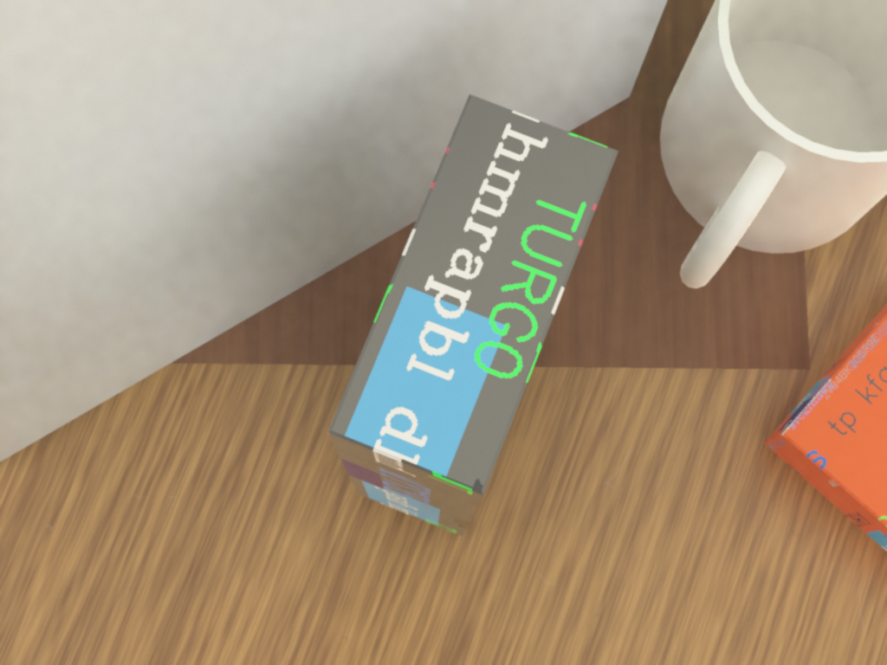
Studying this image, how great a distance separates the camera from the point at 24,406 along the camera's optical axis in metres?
0.457

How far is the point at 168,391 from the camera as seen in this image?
0.507 meters

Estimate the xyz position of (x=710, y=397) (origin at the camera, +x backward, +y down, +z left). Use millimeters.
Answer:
(-509, 23, -95)

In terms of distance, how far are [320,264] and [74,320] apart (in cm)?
11.4

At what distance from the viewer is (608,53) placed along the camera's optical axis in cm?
46.4

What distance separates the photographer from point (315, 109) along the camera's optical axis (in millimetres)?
364

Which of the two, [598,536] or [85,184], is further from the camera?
[598,536]

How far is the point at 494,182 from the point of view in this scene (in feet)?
1.134

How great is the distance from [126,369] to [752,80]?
0.816ft

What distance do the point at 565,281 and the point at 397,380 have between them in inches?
1.84

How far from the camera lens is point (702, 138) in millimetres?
468

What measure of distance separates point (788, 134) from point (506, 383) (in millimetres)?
137

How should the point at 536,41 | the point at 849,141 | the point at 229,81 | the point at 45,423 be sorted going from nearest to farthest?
the point at 229,81, the point at 536,41, the point at 45,423, the point at 849,141

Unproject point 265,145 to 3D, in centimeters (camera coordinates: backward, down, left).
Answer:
(-36.7, -4.8, 4.6)

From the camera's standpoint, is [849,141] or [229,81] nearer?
[229,81]

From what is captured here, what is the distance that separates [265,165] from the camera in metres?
0.380

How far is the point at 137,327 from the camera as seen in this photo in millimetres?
448
